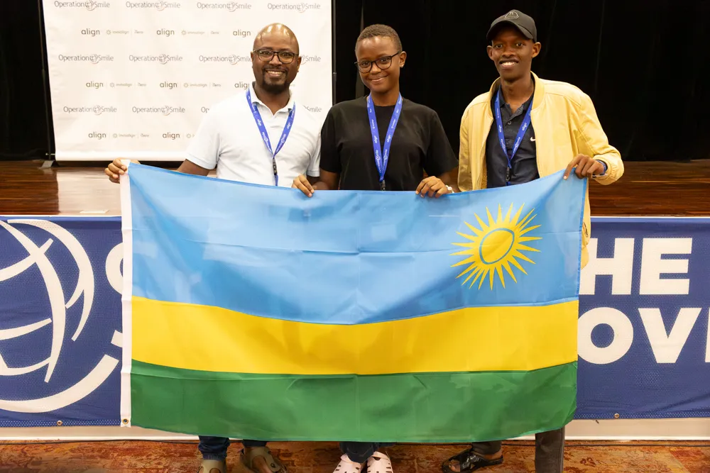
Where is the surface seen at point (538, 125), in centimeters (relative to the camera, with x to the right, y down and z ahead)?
(66, -40, 224)

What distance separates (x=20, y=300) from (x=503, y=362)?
79.3 inches

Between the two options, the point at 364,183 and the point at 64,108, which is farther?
the point at 64,108

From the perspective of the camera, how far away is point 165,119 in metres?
7.26

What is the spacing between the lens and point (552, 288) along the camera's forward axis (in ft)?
7.49

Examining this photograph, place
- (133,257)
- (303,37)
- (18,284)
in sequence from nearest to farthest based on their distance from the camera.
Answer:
1. (133,257)
2. (18,284)
3. (303,37)

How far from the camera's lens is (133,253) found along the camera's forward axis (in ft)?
7.32

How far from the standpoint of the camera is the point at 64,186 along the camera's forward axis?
614cm

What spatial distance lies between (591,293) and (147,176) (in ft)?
6.28

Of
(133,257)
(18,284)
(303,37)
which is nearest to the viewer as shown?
(133,257)

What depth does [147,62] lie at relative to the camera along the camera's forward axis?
7.11 metres

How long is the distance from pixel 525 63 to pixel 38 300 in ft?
7.25

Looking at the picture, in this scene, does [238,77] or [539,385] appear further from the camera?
[238,77]

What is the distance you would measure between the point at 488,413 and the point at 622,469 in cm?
76

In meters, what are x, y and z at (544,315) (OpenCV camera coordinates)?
(0.70, 0.29, 2.29)

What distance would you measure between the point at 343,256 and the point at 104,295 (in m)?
1.14

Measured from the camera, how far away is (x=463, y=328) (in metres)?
2.27

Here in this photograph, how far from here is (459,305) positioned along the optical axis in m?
2.26

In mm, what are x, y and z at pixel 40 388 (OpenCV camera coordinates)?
(-1368, 662, 2697)

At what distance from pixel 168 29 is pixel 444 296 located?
19.4 ft

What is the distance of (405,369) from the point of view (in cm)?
229

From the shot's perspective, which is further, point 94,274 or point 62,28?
point 62,28

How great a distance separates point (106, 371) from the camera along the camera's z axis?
2723 mm
